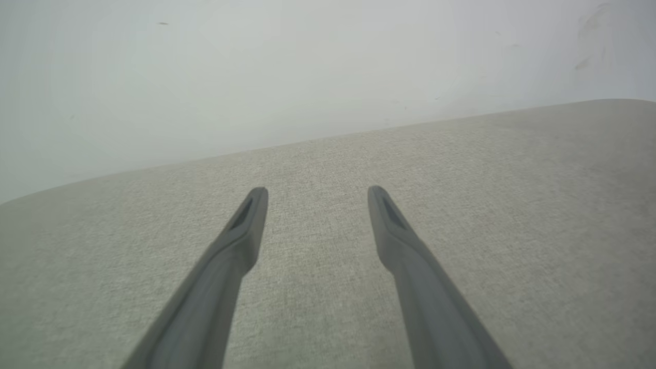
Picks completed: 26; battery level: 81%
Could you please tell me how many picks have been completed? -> 26 picks
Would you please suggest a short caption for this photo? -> Open gripper over a bare grey surface
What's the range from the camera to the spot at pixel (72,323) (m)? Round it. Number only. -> 0.15
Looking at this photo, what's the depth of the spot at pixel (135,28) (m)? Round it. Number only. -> 0.37
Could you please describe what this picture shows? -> Two grey gripper fingers reach out over an empty, plain greyish surface, with a pale wall behind it.
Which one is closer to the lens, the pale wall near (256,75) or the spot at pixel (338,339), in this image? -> spot at pixel (338,339)
